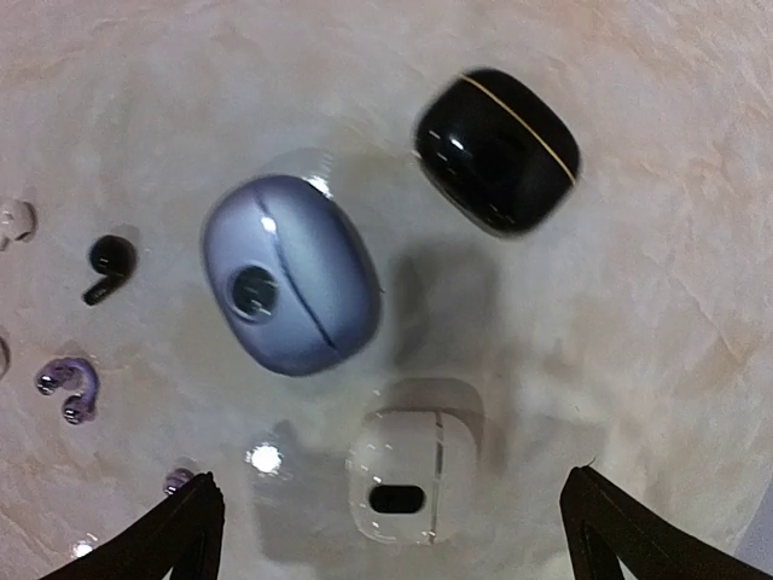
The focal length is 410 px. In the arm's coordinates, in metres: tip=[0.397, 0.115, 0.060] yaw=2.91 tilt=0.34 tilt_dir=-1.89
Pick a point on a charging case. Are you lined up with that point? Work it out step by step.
Charging case: at (414, 458)
Where the gripper would land: (388, 440)
Error right in the image ≈ 0.008 m
Error up in the image ≈ -0.005 m
Image right, in the arm's axes = (cos(yaw), sin(yaw)) = (cos(2.91), sin(2.91)) = (-0.973, 0.230)
Image up, in the arm's axes = (-sin(yaw), cos(yaw)) = (-0.230, -0.973)
Move = error right × image right + error up × image up = 0.008 × (-0.973, 0.230) + (-0.005) × (-0.230, -0.973) = (-0.007, 0.007) m
New position = tip + move = (0.397, 0.115) + (-0.007, 0.007) = (0.390, 0.122) m
Distance to move = √((-0.007)² + 0.007²) = 0.010 m
Lined up (within 0.02 m)? 0.010 < 0.02, so yes
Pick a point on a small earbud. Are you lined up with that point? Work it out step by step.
Small earbud: at (114, 254)
Where the gripper would land: (388, 440)
Error right in the image ≈ -0.098 m
Error up in the image ≈ 0.064 m
Image right, in the arm's axes = (cos(yaw), sin(yaw)) = (cos(2.91), sin(2.91)) = (-0.973, 0.230)
Image up, in the arm's axes = (-sin(yaw), cos(yaw)) = (-0.230, -0.973)
Move = error right × image right + error up × image up = -0.098 × (-0.973, 0.230) + 0.064 × (-0.230, -0.973) = (0.081, -0.085) m
New position = tip + move = (0.397, 0.115) + (0.081, -0.085) = (0.478, 0.030) m
Distance to move = √(0.081² + (-0.085)²) = 0.117 m
Lined up (within 0.02 m)? 0.117 ≥ 0.02, so no
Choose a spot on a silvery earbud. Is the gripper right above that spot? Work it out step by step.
Silvery earbud: at (65, 373)
Where the gripper would land: (388, 440)
Error right in the image ≈ -0.133 m
Error up in the image ≈ 0.017 m
Image right, in the arm's axes = (cos(yaw), sin(yaw)) = (cos(2.91), sin(2.91)) = (-0.973, 0.230)
Image up, in the arm's axes = (-sin(yaw), cos(yaw)) = (-0.230, -0.973)
Move = error right × image right + error up × image up = -0.133 × (-0.973, 0.230) + 0.017 × (-0.230, -0.973) = (0.125, -0.047) m
New position = tip + move = (0.397, 0.115) + (0.125, -0.047) = (0.522, 0.068) m
Distance to move = √(0.125² + (-0.047)²) = 0.134 m
Lined up (within 0.02 m)? 0.134 ≥ 0.02, so no
